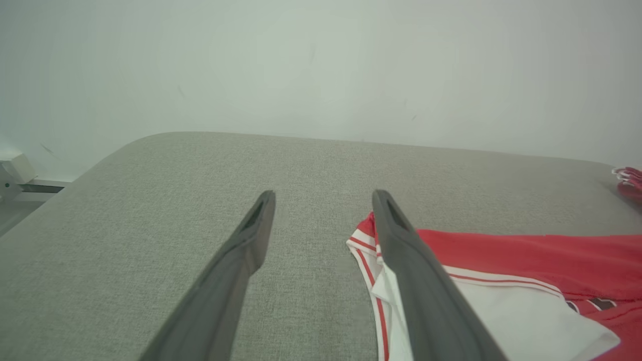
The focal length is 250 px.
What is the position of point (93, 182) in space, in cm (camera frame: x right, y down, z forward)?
(-31.6, -1.3, 32.1)

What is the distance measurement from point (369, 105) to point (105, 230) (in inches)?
21.63

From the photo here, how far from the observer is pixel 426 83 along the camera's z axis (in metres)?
0.562

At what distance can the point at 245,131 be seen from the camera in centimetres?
62.7

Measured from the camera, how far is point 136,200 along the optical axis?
285 mm

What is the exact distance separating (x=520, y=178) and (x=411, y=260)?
42.2cm

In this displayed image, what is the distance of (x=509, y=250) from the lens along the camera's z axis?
0.237m

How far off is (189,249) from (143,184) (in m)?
0.150

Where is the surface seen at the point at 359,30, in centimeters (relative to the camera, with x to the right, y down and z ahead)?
(8.1, -34.1, 50.3)

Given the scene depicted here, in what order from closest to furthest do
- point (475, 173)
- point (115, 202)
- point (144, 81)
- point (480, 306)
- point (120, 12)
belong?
point (480, 306)
point (115, 202)
point (475, 173)
point (120, 12)
point (144, 81)

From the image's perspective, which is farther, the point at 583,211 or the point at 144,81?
the point at 144,81

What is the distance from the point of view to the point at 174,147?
1.314 feet

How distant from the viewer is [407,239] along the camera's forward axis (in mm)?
79

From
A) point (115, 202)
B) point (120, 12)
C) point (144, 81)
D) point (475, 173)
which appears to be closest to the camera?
point (115, 202)

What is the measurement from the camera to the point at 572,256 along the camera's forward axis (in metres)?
0.232

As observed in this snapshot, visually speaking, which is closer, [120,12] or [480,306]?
[480,306]

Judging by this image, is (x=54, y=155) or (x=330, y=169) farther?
(x=54, y=155)

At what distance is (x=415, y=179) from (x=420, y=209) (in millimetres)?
68

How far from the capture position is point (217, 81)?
0.560 metres

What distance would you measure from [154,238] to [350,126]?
1.639 feet

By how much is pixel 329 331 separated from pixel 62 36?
31.61 inches

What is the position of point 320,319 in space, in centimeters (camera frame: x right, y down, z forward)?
(-0.1, 10.2, 19.1)

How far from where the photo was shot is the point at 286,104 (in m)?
0.590
